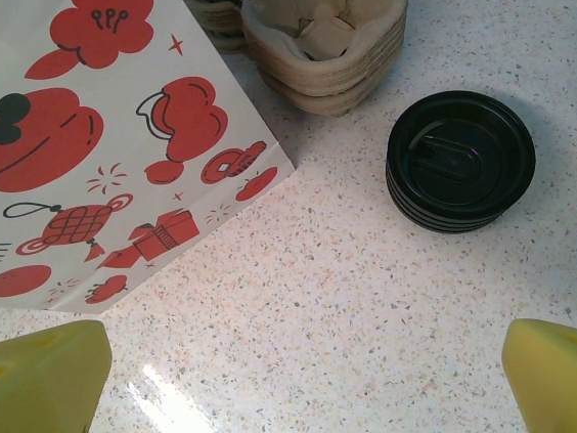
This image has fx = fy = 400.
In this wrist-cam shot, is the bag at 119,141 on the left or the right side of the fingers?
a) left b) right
a)
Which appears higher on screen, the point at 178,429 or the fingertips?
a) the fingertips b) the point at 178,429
a)
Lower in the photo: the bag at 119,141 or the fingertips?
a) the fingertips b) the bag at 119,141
a)
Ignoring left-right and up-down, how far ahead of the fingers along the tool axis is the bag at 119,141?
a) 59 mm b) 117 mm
b)
